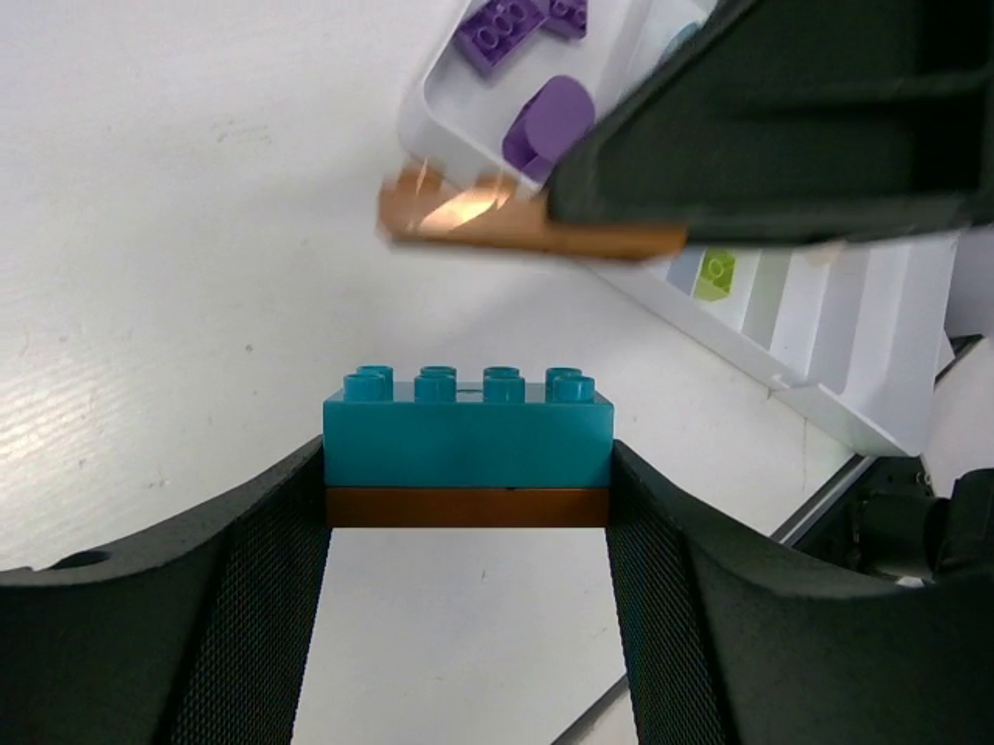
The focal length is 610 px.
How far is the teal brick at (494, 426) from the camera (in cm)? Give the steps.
True span ≈ 6.3 cm
Edge pixels: (323, 426), (612, 426)
Span in pixels = 612 - 323 = 289 px
Depth = focal length × true span / span in pixels = 610 × 6.3 / 289 = 13.3 cm
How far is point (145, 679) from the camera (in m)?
0.066
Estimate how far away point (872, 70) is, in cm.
11.2
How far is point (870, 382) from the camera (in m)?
0.527
